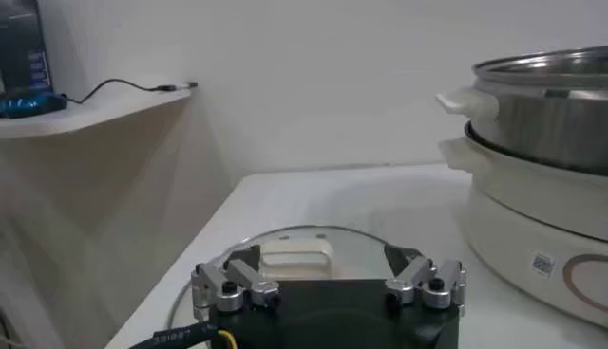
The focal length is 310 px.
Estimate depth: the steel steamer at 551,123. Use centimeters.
24.1 cm.
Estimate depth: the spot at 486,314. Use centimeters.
30.0 cm.
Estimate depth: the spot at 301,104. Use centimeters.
68.1 cm.
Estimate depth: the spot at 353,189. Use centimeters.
60.0 cm.
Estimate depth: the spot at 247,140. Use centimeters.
72.9 cm.
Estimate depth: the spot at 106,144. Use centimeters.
78.9 cm.
